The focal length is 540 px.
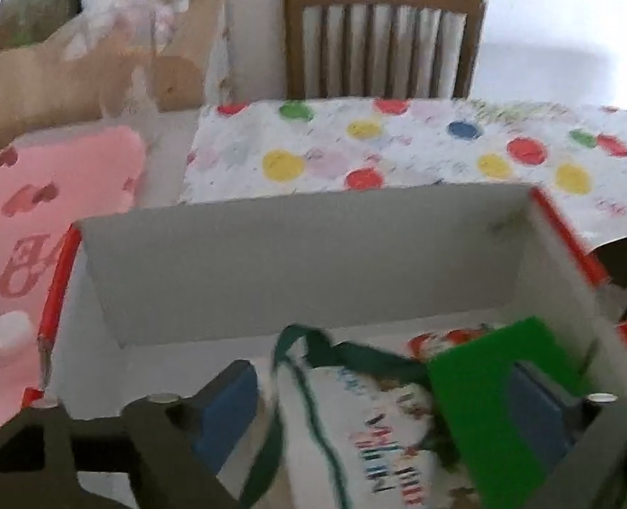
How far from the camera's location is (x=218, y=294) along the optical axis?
33.0 cm

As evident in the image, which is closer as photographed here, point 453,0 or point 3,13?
point 3,13

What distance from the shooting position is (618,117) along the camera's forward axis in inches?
24.14

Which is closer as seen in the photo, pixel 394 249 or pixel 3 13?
pixel 394 249

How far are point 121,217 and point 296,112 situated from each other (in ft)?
1.136

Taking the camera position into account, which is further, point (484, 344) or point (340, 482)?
point (484, 344)

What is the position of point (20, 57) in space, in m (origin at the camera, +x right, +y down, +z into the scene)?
(-0.357, -0.227, 0.545)

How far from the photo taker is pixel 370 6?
1.128 meters

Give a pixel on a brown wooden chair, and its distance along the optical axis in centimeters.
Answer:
[385, 32], 116.6 centimeters

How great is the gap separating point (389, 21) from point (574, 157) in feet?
2.500

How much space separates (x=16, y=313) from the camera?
34.4cm

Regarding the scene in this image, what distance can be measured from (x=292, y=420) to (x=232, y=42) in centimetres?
108.6

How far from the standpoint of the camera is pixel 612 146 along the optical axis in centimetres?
55.1

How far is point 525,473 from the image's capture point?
228mm

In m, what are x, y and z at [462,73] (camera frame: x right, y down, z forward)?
(0.335, -0.416, 1.154)

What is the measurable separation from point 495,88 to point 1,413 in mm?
1334

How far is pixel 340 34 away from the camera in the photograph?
1.163m

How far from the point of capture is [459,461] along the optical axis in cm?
26.2
